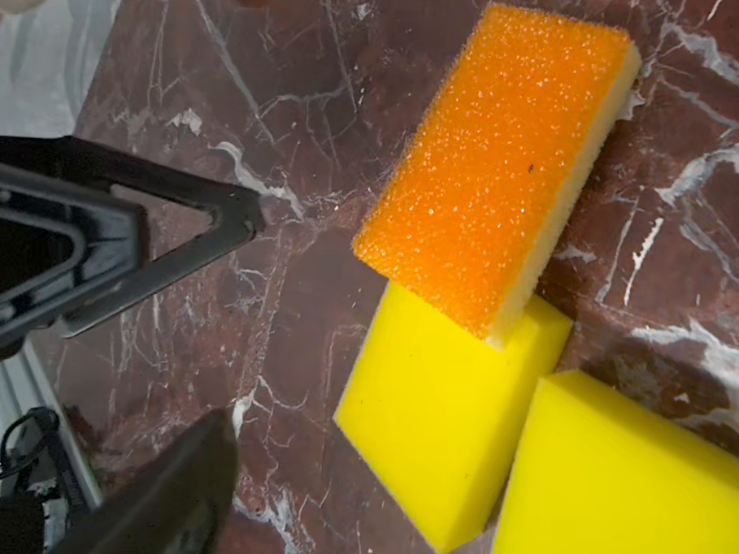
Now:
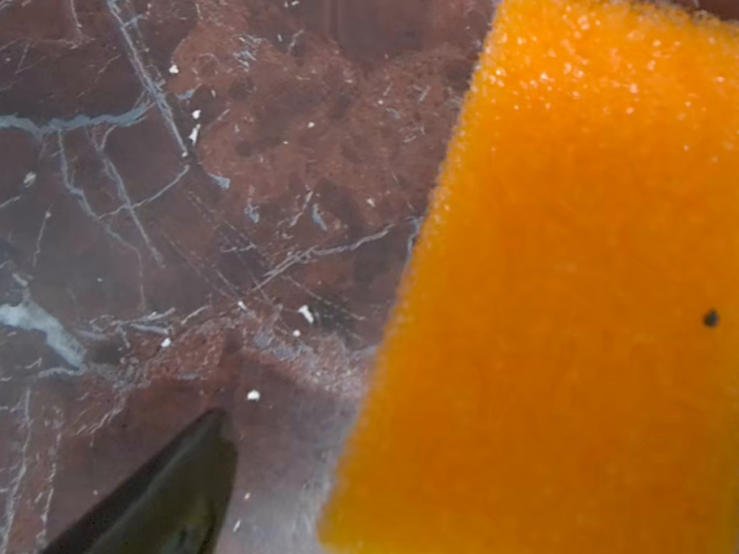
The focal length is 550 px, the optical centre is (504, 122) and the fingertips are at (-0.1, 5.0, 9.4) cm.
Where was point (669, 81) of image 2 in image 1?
[544, 51]
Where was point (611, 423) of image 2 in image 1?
[473, 214]
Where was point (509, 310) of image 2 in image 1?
[445, 163]
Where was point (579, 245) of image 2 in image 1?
[481, 134]
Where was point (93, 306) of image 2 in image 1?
[310, 189]
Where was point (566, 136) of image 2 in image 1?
[491, 81]
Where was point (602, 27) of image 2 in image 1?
[522, 27]
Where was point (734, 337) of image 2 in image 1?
[538, 178]
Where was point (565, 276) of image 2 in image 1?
[471, 149]
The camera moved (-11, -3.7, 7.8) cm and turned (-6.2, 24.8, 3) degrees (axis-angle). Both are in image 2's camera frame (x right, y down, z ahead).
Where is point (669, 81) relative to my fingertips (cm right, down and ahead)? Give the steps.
Match in image 1: (544, 51)
Lens distortion: small
Without the rotation = (544, 51) rotated by (6.2, -24.8, -3) degrees = (289, -14)
Parallax in x = 289 − 669 = -380 px
Pixels from centre = 289 − 504 = -215 px
Depth = (focal length × move right − pixels from centre × move ahead) ÷ parallax = (550 × (-11) − (-215) × 7.8) ÷ (-380) = (-6050 − (-1677)) ÷ (-380) = -4373 ÷ (-380) = 11.5 cm
Right of the camera = (x − centre x) × depth ÷ focal length = (669 − 504) × 11.5 ÷ 550 = 3.5 cm
Down from the camera = (y − centre y) × depth ÷ focal length = (81 − 122) × 11.5 ÷ 550 = -0.9 cm
Offset = (right, down, depth) − fingertips = (3.5, -0.9, 11.5) − (-0.1, 5.0, 9.4) = (3.6, -5.9, 2.1) cm
Between the fingers? no
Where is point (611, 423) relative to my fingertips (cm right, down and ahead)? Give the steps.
Match in image 1: (473, 214)
Lens distortion: small
Without the rotation = (473, 214) rotated by (6.2, -24.8, -3) degrees = (218, 169)
Parallax in x = 218 − 611 = -393 px
Pixels from centre = 218 − 504 = -286 px
Depth = (focal length × move right − pixels from centre × move ahead) ÷ parallax = (550 × (-11) − (-286) × 7.8) ÷ (-393) = (-6050 − (-2230.8)) ÷ (-393) = -3819.2 ÷ (-393) = 9.7 cm
Right of the camera ≈ 1.9 cm
Down from the camera ≈ 5.0 cm
Offset = (right, down, depth) − fingertips = (1.9, 5.0, 9.7) − (-0.1, 5.0, 9.4) = (2.0, 0.0, 0.3) cm
Between the fingers? maybe
